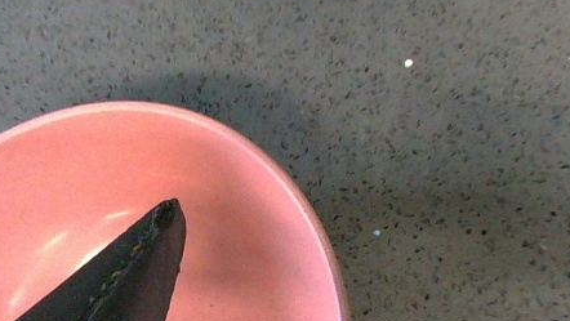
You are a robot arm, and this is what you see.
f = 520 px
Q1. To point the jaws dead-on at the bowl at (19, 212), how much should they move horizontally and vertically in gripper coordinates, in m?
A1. 0.111 meters to the left and 0.047 meters down

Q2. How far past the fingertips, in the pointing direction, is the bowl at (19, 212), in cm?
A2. around 4.9 centimeters

